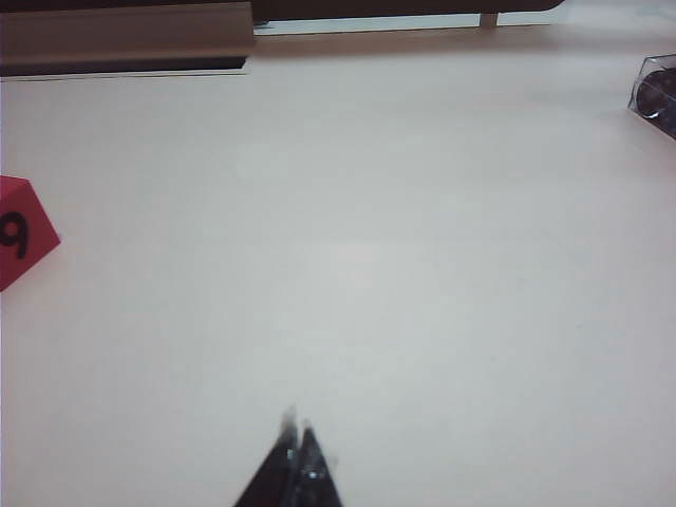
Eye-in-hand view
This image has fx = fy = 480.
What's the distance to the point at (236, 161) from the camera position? Roughly 41.7 centimeters.
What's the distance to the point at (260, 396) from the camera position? Roughly 23.0 centimeters.
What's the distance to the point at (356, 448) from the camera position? Roughly 20.7 centimeters.
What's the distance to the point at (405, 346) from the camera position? Roughly 25.0 centimeters.
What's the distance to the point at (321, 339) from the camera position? Roughly 25.6 centimeters.
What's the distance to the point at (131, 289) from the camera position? Roughly 29.4 centimeters.
